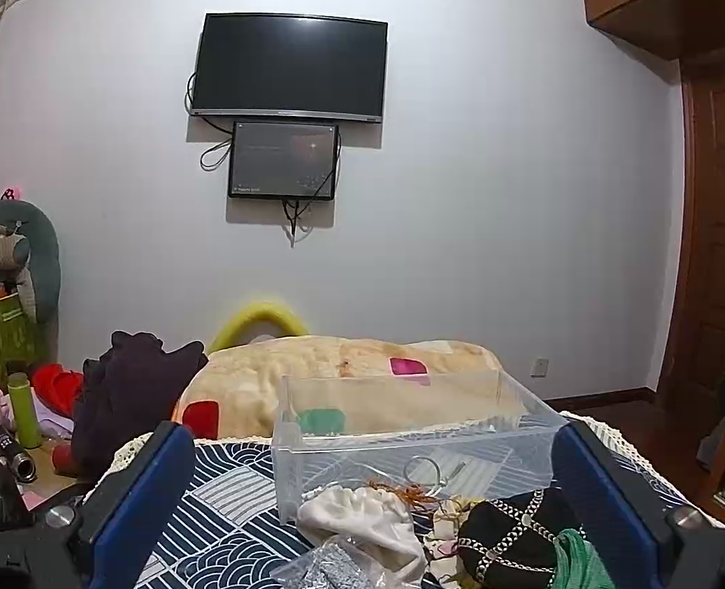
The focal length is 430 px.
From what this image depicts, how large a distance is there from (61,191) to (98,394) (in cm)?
114.0

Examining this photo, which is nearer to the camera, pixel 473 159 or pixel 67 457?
pixel 67 457

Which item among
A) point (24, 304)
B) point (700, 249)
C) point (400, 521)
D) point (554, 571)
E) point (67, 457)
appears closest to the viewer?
point (554, 571)

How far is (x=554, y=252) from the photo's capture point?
182.7cm

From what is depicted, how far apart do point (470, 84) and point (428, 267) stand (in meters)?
0.80

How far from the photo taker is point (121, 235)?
1.48 m

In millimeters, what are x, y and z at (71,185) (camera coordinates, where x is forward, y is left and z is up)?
(1400, 1167, 442)

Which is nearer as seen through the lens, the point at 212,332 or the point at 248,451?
the point at 248,451

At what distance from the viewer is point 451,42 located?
1572mm

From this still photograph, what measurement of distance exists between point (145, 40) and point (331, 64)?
0.78 m

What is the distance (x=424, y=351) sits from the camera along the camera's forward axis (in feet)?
3.32

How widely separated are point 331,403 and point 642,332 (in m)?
2.24

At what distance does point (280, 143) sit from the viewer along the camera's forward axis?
1470 millimetres

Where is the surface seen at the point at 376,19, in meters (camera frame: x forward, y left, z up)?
(1.502, -0.049, 1.127)

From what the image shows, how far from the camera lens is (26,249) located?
1263 millimetres

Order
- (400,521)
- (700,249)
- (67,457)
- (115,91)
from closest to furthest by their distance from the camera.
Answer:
1. (400,521)
2. (67,457)
3. (115,91)
4. (700,249)

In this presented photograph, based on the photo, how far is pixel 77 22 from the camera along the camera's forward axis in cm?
125.9

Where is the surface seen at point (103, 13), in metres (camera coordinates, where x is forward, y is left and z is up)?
(1.279, 1.103, 1.190)

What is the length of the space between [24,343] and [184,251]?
747 millimetres

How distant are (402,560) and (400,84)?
5.499 feet

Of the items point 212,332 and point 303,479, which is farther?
point 212,332

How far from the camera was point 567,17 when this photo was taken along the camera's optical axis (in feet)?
5.36

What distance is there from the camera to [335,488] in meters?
0.30
